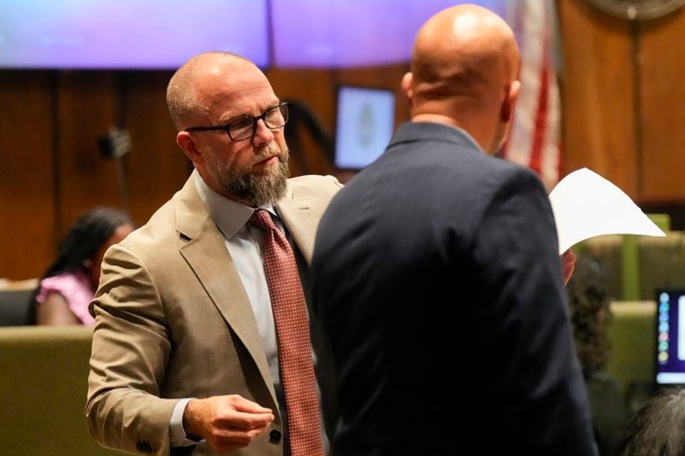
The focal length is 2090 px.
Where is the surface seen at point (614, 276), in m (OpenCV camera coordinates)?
(1.27, 0.22, 9.71)

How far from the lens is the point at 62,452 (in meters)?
6.09

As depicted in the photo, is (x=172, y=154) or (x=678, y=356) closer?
(x=678, y=356)

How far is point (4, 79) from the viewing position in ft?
37.9

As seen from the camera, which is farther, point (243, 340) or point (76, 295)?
point (76, 295)

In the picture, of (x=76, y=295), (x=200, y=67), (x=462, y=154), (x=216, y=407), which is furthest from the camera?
(x=76, y=295)

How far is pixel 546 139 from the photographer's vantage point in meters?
11.9

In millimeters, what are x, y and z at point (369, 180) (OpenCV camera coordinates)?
(37, -65, 2848)

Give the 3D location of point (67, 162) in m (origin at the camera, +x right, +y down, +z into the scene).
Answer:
(-1.55, -0.37, 11.77)

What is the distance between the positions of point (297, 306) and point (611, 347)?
337 cm

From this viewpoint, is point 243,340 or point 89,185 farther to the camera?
point 89,185

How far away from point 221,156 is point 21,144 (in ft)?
25.8

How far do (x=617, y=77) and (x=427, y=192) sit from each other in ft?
32.8

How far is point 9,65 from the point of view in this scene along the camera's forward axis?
11134mm

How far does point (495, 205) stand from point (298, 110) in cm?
967

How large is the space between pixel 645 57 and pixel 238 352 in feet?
29.5

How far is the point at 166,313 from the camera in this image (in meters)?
3.78

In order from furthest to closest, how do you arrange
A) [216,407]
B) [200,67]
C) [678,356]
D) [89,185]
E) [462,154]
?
1. [89,185]
2. [678,356]
3. [200,67]
4. [216,407]
5. [462,154]

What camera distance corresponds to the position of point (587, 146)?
41.3ft

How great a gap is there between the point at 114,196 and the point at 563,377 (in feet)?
30.9

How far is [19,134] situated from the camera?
11641 mm

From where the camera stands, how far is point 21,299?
8.64 m

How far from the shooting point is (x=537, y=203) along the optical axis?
103 inches
